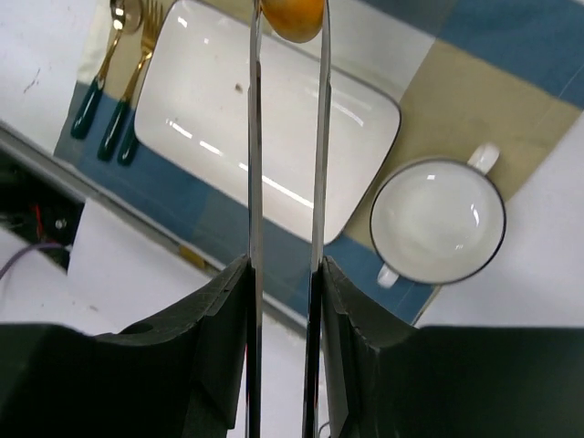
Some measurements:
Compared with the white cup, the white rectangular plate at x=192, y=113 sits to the left in the photo.
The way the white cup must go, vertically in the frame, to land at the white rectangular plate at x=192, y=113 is up.
